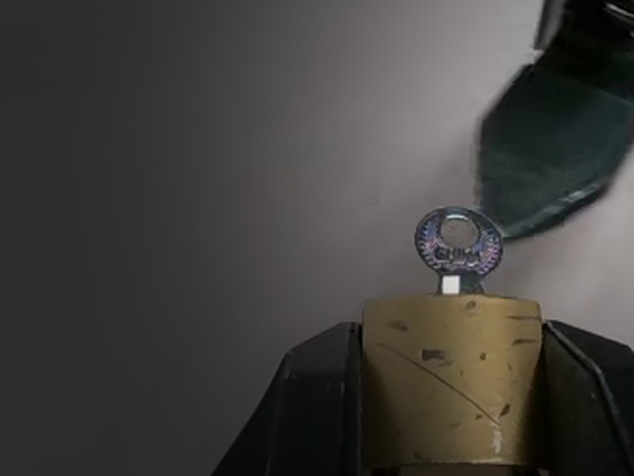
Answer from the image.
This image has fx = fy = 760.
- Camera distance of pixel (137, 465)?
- 0.226 m.
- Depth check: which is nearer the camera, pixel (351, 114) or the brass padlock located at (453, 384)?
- The brass padlock located at (453, 384).
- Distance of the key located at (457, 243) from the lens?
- 0.109 m.
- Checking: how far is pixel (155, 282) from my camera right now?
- 0.274 m.
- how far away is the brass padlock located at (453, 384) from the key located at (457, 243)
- 0.025 m.
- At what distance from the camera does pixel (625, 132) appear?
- 0.155 m.
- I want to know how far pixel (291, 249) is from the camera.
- 0.283 m.
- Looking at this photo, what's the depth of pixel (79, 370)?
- 0.250 m.
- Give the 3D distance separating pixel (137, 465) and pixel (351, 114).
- 0.176 m.
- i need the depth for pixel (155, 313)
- 0.265 m.
